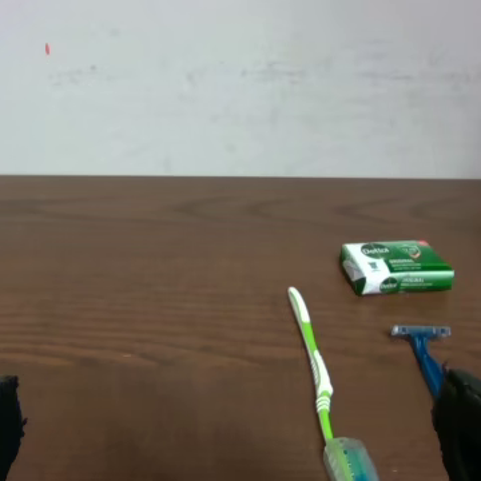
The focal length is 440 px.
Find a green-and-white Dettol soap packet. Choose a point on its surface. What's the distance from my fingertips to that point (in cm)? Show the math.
Where the fingertips would meet: pixel (215, 395), depth ≈ 9.5 cm
Green-and-white Dettol soap packet: pixel (398, 266), depth ≈ 38.5 cm
Ahead = object depth - fingertip depth = 38.5 - 9.5 = 29.0 cm
Right of the fingertips ≈ 16.0 cm
Down from the fingertips ≈ -1.1 cm
Total distance = sqrt(ahead^2 + right^2 + down^2) = sqrt(29.0^2 + 16.0^2 + (-1.1)^2) = 33.1 cm
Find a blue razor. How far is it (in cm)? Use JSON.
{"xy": [420, 334], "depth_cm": 33.9}
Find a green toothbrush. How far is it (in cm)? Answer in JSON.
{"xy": [354, 456], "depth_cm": 24.9}
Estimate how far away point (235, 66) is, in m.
0.54
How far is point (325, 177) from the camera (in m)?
0.62
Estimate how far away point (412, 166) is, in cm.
61.5
